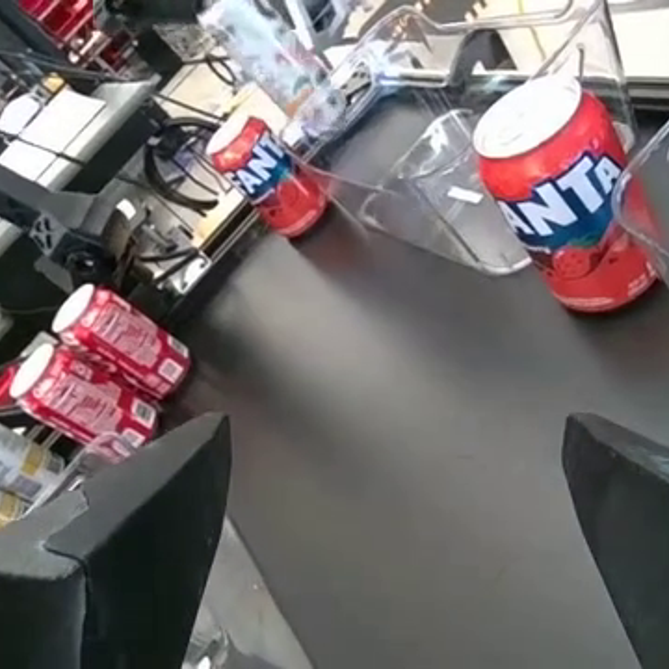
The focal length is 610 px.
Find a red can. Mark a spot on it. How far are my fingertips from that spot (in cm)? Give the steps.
Where the fingertips would meet: pixel (399, 444), depth ≈ 10.9 cm
Red can: pixel (565, 177), depth ≈ 27.9 cm
Ahead = object depth − fingertip depth = 27.9 − 10.9 = 17.0 cm
Right of the fingertips ≈ 9.4 cm
Down from the fingertips ≈ -9.4 cm
Straight-line distance = √(ahead² + right² + down²) = √(17.0² + 9.4² + (-9.4)²) = 21.6 cm
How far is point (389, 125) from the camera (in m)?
0.664
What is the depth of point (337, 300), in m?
0.527
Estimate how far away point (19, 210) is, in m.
0.597
